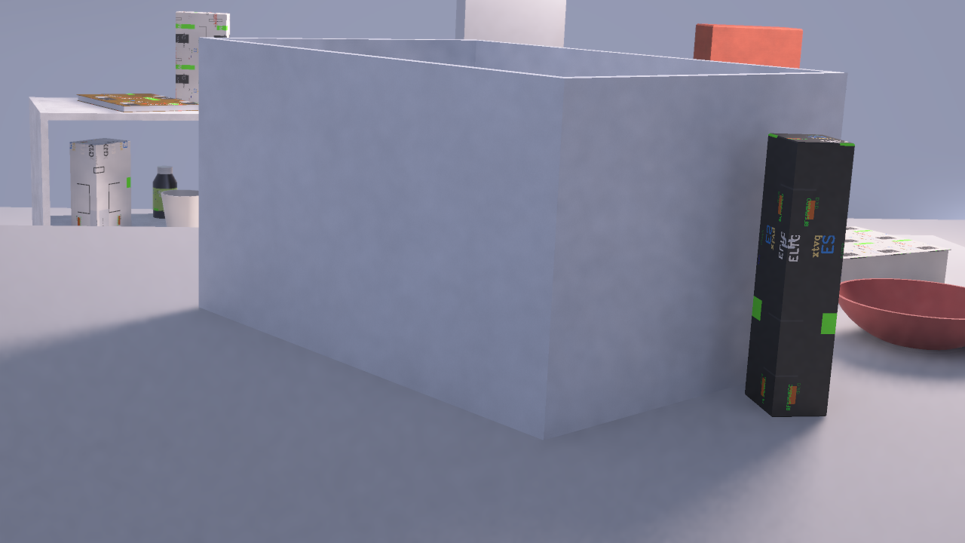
- distance between the box at (798, 273) and the bowl at (909, 303): 0.338 m
- distance between point (886, 222) and point (812, 281): 5.364 m
- distance between point (188, 233) and point (369, 57): 0.568 m
- distance between point (822, 372) and point (135, 351): 0.483 m
